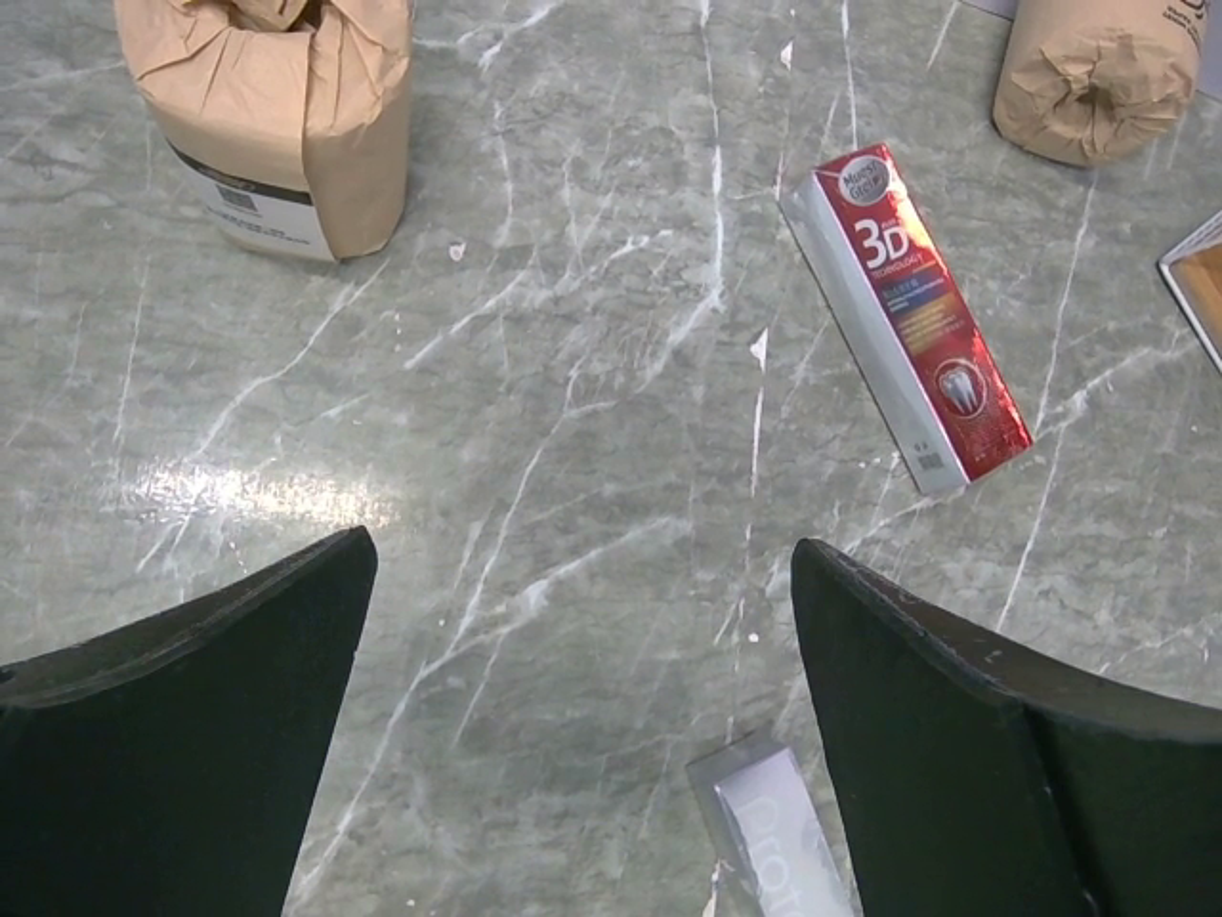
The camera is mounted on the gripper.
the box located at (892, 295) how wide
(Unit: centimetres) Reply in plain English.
In reality, the box located at (892, 295) is 6.7 centimetres wide.

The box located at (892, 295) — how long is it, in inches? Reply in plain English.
Based on the photo, the length of the box located at (892, 295) is estimated at 7.6 inches.

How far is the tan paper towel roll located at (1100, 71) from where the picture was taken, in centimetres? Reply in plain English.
From the lens, the tan paper towel roll located at (1100, 71) is about 43.0 centimetres away.

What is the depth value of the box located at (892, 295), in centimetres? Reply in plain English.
In this image, the depth of the box located at (892, 295) is roughly 41.6 centimetres.

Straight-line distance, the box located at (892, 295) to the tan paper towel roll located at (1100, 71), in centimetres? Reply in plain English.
The distance from the box located at (892, 295) to the tan paper towel roll located at (1100, 71) is 18.6 centimetres.

